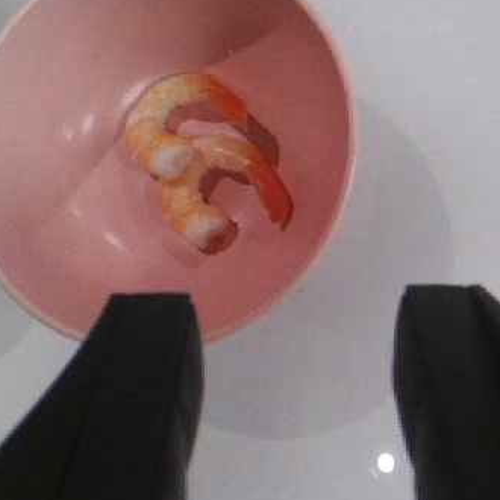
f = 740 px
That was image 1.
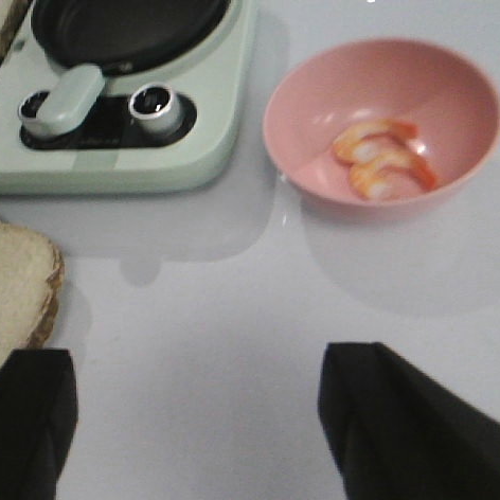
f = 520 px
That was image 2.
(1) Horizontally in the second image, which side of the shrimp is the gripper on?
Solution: left
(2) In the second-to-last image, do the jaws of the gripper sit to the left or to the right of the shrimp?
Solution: right
